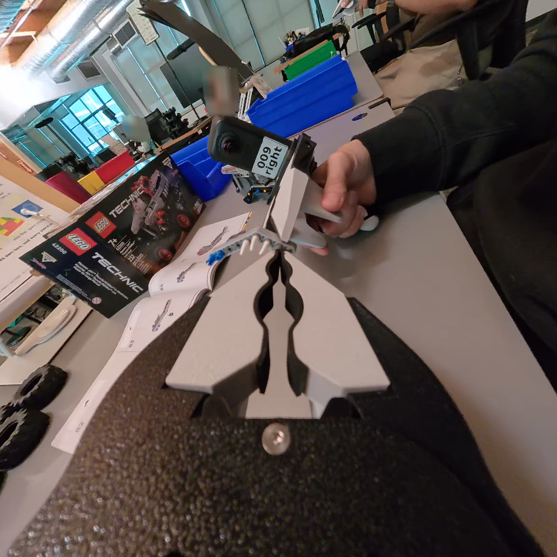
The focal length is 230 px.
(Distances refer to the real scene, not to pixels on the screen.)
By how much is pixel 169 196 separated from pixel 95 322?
0.881 feet

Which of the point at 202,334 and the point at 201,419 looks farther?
the point at 202,334

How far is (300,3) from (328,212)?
7.125 m

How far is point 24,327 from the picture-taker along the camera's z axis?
2515 mm

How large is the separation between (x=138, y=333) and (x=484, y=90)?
467 millimetres

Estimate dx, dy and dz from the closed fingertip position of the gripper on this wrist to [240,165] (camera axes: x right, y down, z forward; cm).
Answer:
(-4.3, -11.4, 11.3)

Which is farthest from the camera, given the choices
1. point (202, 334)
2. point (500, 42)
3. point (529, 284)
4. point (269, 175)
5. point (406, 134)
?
point (500, 42)

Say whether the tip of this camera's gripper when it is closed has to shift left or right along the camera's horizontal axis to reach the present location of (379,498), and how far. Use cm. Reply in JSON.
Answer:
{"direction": "right", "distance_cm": 1.8}

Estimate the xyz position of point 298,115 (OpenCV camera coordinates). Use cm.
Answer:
(5.5, -45.2, 64.8)

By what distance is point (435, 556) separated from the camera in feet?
0.120

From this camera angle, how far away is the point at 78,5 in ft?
13.128

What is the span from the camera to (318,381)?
0.067m

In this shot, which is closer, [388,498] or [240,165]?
[388,498]

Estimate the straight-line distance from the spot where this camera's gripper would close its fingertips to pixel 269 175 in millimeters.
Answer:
169

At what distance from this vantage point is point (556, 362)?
0.432 feet

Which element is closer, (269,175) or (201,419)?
(201,419)

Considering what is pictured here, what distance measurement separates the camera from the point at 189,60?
435.0 cm

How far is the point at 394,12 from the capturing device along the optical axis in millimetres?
2131

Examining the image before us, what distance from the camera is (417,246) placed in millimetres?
228

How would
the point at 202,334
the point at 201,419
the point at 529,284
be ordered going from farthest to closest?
the point at 529,284 → the point at 202,334 → the point at 201,419

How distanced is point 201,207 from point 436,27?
103.0cm

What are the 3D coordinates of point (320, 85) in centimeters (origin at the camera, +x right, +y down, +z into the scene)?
(10.6, -48.9, 59.2)

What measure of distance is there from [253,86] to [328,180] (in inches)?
49.26

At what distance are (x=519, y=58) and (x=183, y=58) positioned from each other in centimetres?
605.1

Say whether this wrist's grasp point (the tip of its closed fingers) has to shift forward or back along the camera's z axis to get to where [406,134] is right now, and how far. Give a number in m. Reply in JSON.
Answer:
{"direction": "forward", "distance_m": 0.078}

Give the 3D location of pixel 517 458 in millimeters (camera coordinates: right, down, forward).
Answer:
(118, 89, 115)

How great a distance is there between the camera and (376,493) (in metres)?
0.043
